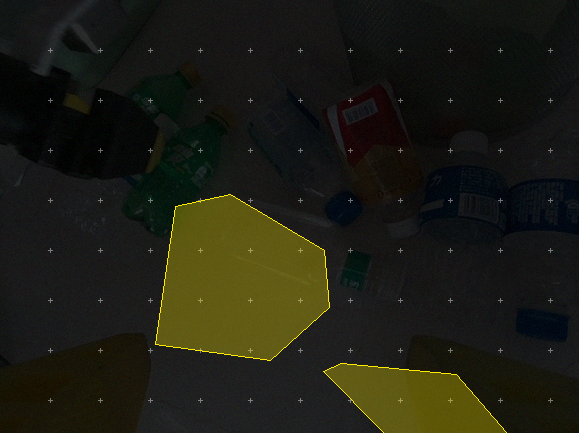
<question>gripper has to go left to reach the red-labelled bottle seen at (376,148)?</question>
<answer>No.</answer>
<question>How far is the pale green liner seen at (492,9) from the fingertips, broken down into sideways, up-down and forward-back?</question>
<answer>Right by 0.114 meters, up by 0.084 meters, forward by 0.159 meters.</answer>
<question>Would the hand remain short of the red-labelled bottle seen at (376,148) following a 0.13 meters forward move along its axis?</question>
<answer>Yes.</answer>
